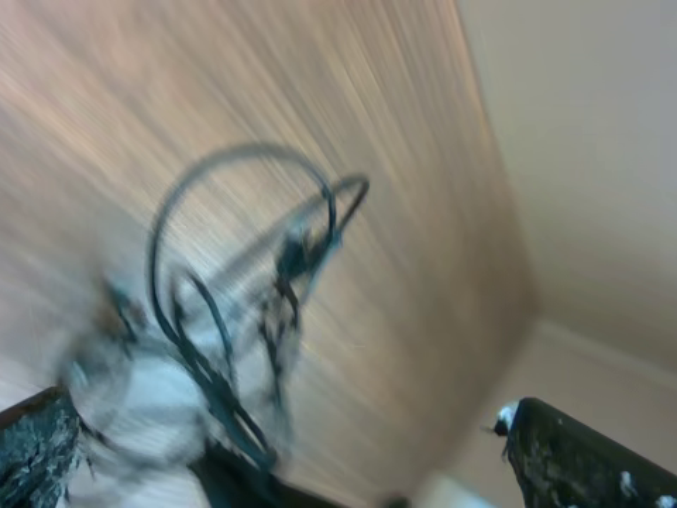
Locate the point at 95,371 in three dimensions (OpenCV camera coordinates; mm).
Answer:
(-182, 88, 326)

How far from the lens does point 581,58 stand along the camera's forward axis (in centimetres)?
47.0

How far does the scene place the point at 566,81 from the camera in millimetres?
503

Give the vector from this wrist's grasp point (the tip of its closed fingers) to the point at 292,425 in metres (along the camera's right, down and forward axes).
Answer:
(-0.044, 0.161, 0.423)

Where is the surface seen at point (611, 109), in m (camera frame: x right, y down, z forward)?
(0.283, -0.151, 0.499)

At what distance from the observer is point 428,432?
0.792m

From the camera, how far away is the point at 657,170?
1.743 ft

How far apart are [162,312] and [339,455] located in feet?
1.211

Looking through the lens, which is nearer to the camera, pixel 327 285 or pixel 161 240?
pixel 161 240

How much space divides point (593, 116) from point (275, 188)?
1.201 feet

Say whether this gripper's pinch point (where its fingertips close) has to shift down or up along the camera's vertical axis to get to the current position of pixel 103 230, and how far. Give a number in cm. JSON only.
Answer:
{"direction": "up", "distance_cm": 5.0}

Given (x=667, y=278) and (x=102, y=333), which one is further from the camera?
(x=667, y=278)

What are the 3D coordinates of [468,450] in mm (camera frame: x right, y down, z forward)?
(259, 395, 937)

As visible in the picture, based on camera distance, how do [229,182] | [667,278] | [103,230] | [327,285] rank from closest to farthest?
[103,230] < [229,182] < [327,285] < [667,278]

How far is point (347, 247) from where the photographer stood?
49.0 centimetres

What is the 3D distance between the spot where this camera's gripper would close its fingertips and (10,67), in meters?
0.260

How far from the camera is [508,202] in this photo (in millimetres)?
734

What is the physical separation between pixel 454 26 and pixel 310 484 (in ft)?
1.874

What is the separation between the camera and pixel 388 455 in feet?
2.345

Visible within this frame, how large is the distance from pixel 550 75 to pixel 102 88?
17.70 inches

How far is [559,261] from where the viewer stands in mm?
808

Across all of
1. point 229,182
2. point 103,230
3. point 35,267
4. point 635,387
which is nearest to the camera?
point 35,267

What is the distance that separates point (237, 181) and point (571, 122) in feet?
1.318

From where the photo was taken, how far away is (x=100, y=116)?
0.907ft

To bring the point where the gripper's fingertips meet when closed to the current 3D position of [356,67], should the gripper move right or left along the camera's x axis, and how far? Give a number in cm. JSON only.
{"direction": "right", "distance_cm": 2.4}

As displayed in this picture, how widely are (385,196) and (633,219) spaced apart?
345mm
